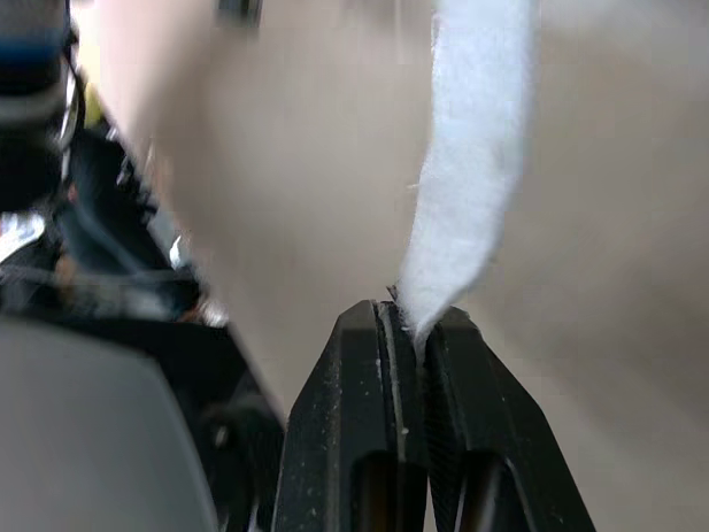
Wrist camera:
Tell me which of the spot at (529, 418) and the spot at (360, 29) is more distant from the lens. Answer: the spot at (360, 29)
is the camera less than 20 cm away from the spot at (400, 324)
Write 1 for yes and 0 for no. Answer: 1
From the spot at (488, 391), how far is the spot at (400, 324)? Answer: 1.7 cm
